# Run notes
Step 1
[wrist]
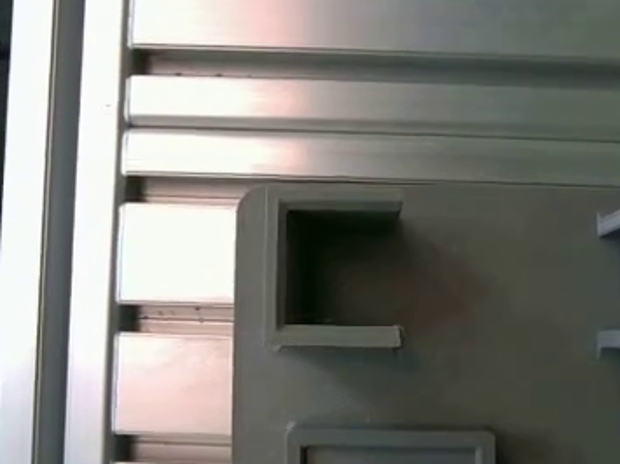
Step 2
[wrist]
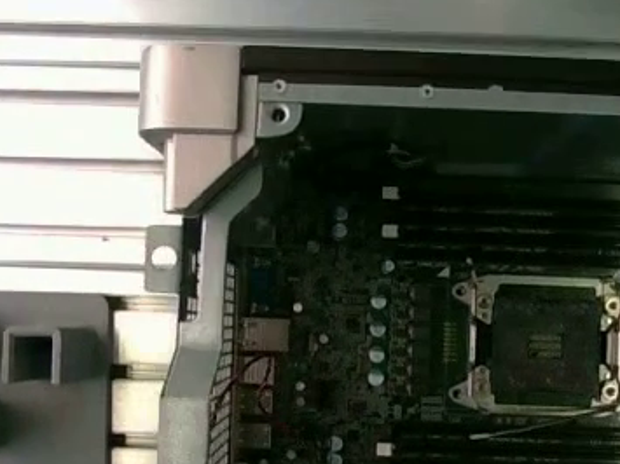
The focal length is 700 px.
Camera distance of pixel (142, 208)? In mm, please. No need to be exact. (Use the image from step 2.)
416
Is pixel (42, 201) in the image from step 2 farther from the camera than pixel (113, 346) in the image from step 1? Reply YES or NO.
YES
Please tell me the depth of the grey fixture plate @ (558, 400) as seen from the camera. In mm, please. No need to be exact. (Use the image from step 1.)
195
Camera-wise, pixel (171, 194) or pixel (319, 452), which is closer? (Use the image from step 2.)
pixel (171, 194)
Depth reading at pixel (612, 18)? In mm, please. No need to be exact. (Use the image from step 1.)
217
